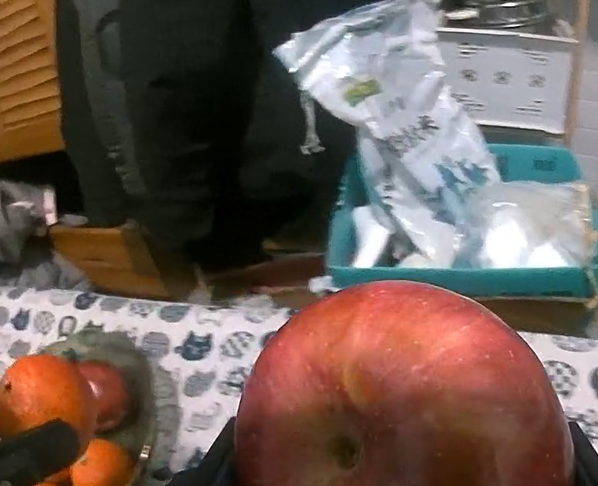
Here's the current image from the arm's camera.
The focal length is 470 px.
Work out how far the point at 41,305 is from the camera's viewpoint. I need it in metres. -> Approx. 0.582 m
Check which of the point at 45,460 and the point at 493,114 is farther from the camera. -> The point at 493,114
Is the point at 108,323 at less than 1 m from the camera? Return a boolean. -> True
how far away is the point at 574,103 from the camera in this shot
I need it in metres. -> Approx. 0.627 m
